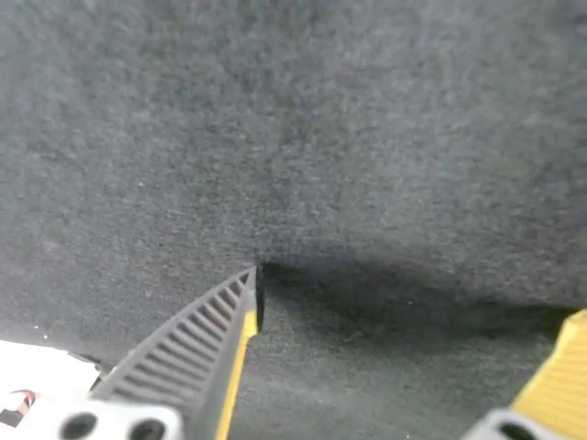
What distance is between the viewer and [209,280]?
0.580 ft

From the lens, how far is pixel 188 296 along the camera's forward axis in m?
0.190
